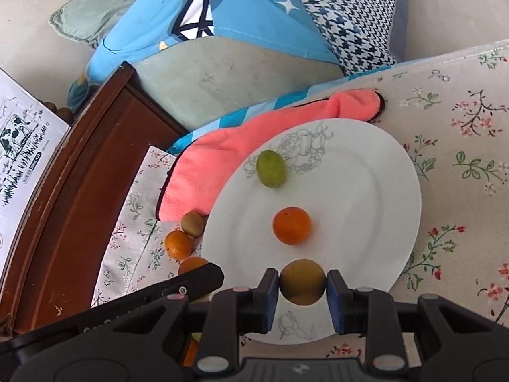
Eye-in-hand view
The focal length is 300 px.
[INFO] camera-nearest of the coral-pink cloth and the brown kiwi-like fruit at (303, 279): The brown kiwi-like fruit.
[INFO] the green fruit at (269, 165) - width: 2.9 cm.
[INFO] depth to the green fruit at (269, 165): 27.2 cm.
